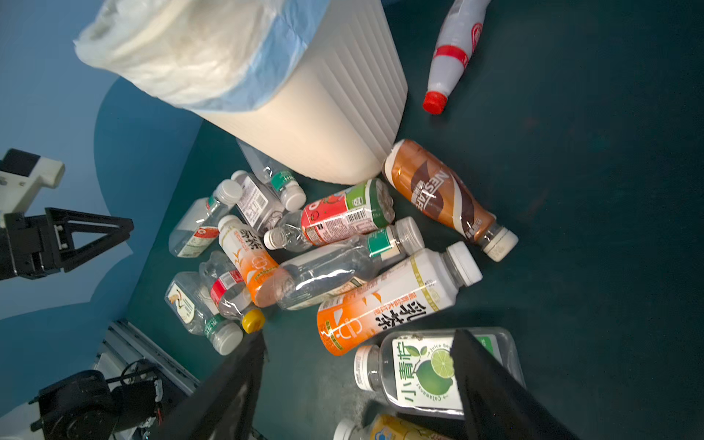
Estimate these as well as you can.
To slide the white bottle at x=460, y=31 away from the centre of the photo, which side of it should I push, left or right? -> left
Sorting by position in the frame with the lowest in the image listed first, which of the white bottle at x=460, y=31 or the red cap at x=436, y=99 comes first? -> the red cap
For a person standing where the camera is and facing the same way, which hand, left or right, is nearer to the white bottle at x=460, y=31? -> right
